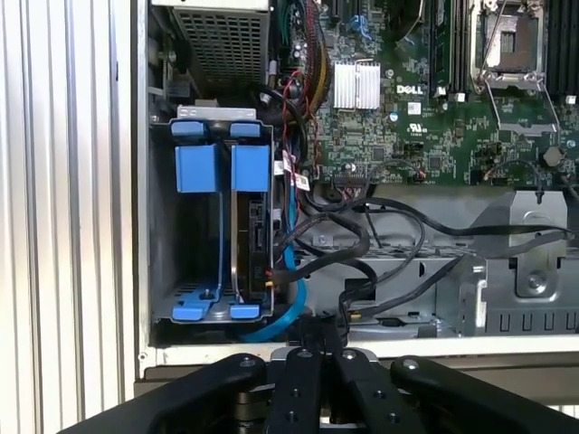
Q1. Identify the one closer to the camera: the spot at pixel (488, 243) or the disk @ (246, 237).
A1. The disk @ (246, 237).

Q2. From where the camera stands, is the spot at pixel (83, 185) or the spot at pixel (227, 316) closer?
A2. The spot at pixel (227, 316).

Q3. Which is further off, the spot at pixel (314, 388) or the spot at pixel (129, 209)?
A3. The spot at pixel (129, 209).

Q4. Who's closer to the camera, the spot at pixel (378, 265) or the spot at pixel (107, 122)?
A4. The spot at pixel (378, 265).

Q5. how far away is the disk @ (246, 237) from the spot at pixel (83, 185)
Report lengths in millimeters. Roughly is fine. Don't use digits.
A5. Two hundred twenty millimetres.

